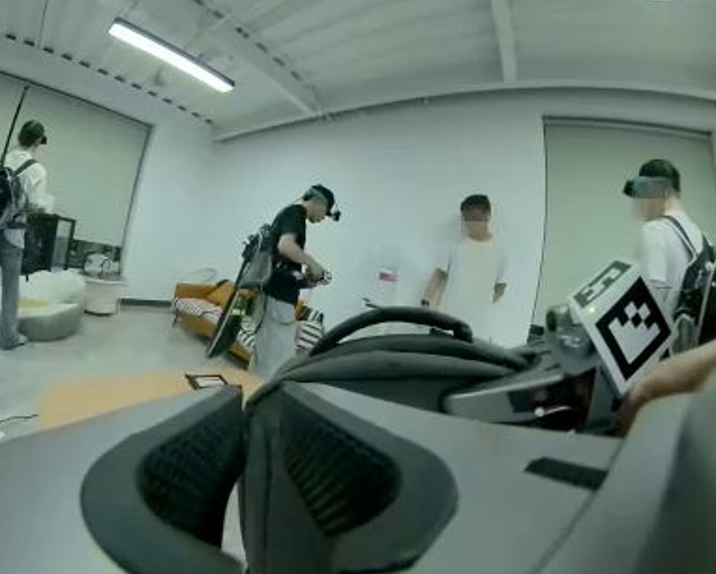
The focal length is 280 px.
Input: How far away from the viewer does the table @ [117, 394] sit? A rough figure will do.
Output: Around 0.7 meters
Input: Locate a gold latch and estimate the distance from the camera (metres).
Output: Not found
